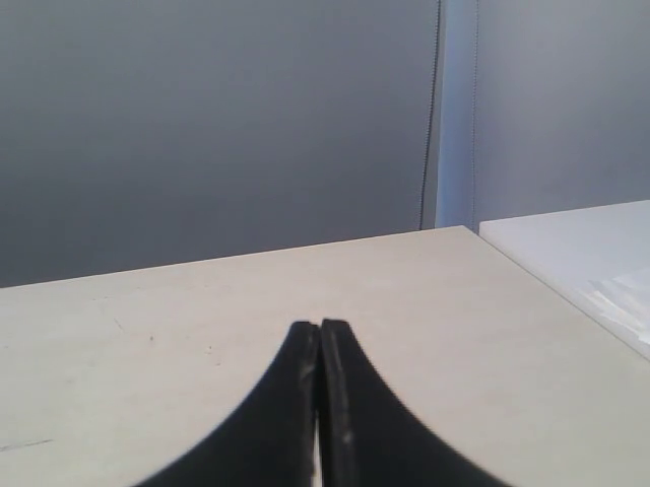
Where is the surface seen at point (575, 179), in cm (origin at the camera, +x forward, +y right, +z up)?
(88.0, 43.9, 8.1)

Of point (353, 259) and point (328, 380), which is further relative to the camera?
point (353, 259)

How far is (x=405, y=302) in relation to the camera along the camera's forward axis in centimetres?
55.1

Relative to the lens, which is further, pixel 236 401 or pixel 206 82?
pixel 206 82

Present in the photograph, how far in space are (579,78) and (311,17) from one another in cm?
44.7

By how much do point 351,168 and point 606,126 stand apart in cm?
42.8

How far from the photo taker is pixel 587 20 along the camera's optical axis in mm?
790

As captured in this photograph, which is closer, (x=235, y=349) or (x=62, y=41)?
(x=235, y=349)

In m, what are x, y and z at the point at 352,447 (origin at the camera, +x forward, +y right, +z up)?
(0.068, 0.004, -0.030)

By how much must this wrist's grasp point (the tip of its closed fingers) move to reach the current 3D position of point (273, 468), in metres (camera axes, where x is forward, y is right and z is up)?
(-0.058, -0.006, 0.002)

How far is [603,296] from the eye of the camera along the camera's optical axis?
0.535 metres

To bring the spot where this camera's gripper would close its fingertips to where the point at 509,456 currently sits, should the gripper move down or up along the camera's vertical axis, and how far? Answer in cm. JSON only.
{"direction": "down", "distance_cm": 13.1}

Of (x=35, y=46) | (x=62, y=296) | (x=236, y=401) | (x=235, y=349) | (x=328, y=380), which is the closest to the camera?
(x=328, y=380)

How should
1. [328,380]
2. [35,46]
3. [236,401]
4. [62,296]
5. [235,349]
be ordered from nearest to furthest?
[328,380] → [236,401] → [235,349] → [62,296] → [35,46]

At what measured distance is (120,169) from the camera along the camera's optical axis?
33.01 inches

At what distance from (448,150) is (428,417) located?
666mm

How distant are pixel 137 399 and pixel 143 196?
0.496 m

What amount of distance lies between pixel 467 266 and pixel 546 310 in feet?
0.391

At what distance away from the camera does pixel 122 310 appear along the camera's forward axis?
1.893 ft

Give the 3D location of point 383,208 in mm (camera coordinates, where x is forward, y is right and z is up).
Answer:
(993, 119, 33)

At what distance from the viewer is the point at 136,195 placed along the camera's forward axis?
2.825 ft

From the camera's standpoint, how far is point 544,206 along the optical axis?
3.031 ft

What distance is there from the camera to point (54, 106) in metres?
0.778

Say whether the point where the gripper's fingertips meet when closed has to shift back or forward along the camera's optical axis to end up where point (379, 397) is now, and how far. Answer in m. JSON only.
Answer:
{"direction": "back", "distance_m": 0.037}

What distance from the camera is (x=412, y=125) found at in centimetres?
93.8

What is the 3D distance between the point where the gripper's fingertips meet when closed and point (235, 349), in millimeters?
394

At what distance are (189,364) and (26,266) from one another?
547mm
